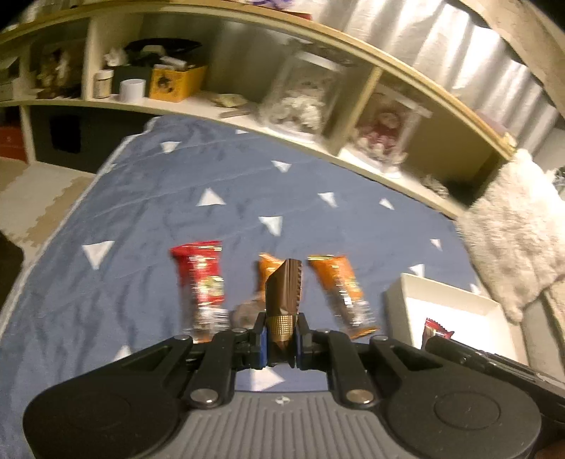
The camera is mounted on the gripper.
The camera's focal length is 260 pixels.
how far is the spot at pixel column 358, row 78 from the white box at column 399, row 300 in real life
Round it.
19 inches.
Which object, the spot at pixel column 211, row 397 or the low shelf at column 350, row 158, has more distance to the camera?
The low shelf at column 350, row 158.
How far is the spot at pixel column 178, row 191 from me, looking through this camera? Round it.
15 inches.
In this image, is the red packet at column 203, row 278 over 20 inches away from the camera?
No.
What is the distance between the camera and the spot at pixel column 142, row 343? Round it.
9 inches.
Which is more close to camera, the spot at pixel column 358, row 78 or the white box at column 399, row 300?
The white box at column 399, row 300.
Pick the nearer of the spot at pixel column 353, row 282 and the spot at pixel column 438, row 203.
The spot at pixel column 353, row 282.
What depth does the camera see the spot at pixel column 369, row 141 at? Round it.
24 inches.
